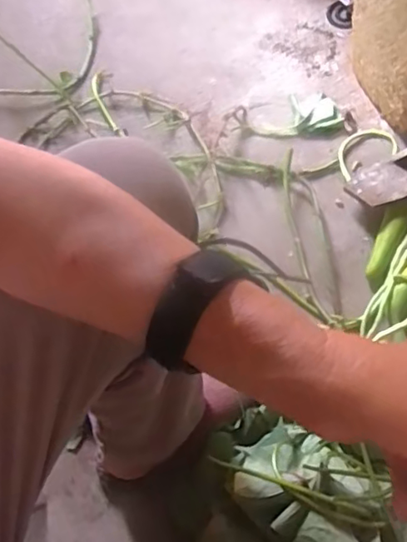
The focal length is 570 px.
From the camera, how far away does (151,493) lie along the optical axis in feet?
2.201

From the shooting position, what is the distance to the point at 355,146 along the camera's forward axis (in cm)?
89.5

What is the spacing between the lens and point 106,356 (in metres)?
0.390

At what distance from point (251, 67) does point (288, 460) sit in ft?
2.189

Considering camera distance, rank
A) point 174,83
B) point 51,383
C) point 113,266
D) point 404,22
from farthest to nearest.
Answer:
point 174,83 > point 404,22 > point 51,383 > point 113,266

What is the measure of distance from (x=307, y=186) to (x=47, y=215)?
62.5cm

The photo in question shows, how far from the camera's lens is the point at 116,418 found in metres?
0.525

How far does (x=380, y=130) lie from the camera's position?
0.902m

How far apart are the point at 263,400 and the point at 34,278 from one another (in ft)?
0.429

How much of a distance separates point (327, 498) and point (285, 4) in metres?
0.861

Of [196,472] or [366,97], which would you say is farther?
[366,97]

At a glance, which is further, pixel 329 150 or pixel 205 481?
pixel 329 150

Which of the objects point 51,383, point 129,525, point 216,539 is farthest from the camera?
point 129,525

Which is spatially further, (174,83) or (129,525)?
(174,83)

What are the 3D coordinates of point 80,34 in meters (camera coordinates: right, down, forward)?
(-0.216, -0.417, 1.041)

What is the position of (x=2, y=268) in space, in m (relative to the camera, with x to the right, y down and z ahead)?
(-0.102, -0.001, 0.297)

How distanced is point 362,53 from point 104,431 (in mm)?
681

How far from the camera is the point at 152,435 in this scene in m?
0.570

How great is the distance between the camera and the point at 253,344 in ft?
0.884

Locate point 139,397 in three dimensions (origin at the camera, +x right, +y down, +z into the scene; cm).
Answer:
(-5.4, 10.7, 48.0)

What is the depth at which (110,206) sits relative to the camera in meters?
0.286

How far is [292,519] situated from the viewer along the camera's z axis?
54.4 cm
